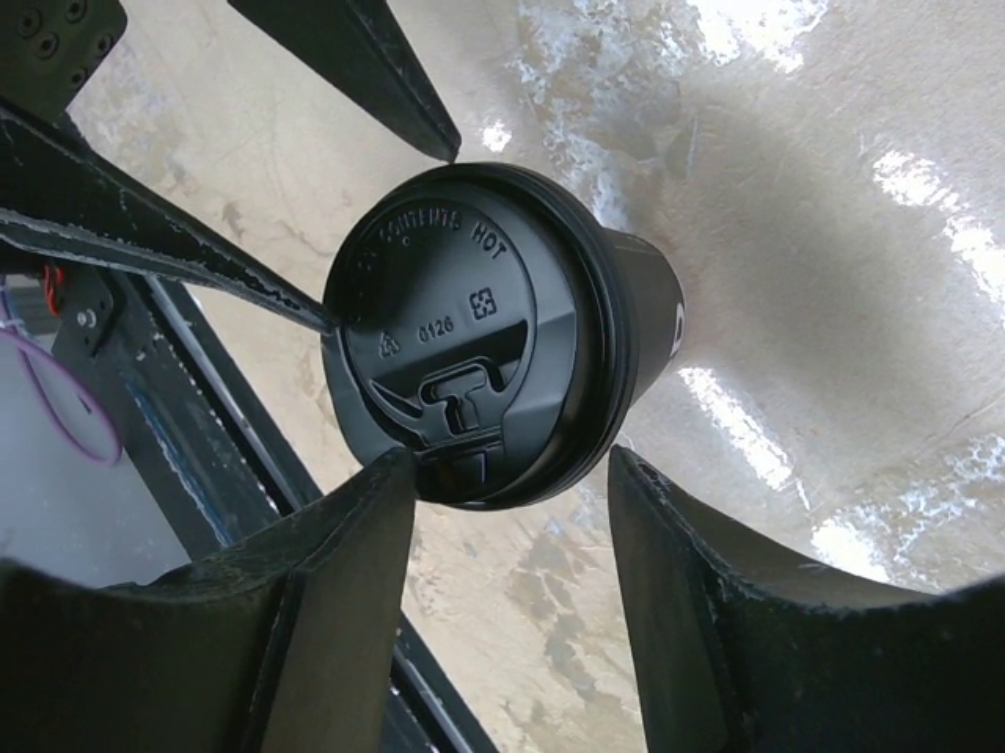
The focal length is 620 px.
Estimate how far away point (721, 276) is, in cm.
23.3
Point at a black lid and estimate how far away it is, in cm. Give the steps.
Location: (468, 360)
Opposite edges: (442, 168), (504, 506)
Size in the image = √((504 − 442)² + (506 − 168)²) = 344 px
Physical size ≈ 8.4 cm
Distance from the camera = focal length × physical size ÷ size in the image = 620 × 8.4 ÷ 344 = 15.1 cm
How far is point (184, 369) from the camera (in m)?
0.416
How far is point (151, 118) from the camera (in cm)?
38.8
